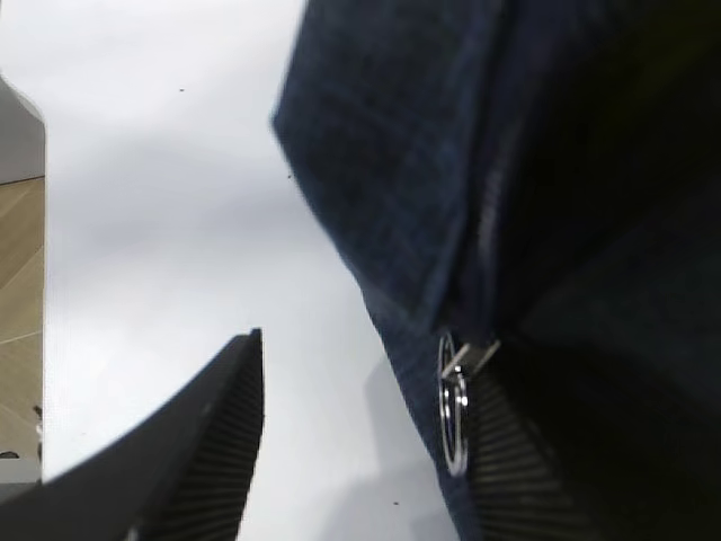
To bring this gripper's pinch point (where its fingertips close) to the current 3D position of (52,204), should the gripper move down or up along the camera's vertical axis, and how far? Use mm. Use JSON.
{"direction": "up", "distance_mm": 45}

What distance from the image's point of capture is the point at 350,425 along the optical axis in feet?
0.608

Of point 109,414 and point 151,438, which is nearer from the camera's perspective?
point 151,438

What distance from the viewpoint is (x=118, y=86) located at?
0.278 metres

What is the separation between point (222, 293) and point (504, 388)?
14.6 cm

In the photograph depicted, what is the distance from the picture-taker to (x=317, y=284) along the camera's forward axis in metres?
0.213

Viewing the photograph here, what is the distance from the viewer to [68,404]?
0.192 metres

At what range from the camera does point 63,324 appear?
0.680 ft

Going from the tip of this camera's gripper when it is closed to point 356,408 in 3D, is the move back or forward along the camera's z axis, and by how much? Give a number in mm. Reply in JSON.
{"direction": "forward", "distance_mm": 67}

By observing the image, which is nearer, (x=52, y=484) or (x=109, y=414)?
(x=52, y=484)

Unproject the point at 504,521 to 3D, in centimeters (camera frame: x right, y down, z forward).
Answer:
(2.3, 4.4, 9.1)

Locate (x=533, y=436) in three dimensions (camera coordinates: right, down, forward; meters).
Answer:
(0.024, 0.026, 0.078)

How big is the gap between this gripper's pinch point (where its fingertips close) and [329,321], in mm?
85

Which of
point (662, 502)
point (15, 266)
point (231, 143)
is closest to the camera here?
point (662, 502)

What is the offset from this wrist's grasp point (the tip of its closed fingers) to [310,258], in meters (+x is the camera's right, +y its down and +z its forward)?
(-0.020, -0.022, 0.098)

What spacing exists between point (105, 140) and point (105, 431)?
0.137 m

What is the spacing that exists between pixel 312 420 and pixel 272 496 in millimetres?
26

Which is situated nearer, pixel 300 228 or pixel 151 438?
pixel 151 438

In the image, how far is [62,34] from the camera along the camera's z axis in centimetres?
30.3

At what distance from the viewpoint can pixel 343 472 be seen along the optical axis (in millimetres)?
177

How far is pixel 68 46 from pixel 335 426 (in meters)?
0.249

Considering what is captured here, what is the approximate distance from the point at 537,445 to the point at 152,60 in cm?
28.3

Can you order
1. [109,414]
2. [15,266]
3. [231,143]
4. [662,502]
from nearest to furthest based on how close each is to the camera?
[662,502]
[109,414]
[231,143]
[15,266]

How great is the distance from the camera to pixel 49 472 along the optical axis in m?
0.176

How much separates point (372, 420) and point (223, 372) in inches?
3.91

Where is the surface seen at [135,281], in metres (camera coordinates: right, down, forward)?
(-0.089, 0.012, 0.218)

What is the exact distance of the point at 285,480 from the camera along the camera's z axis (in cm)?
17.7
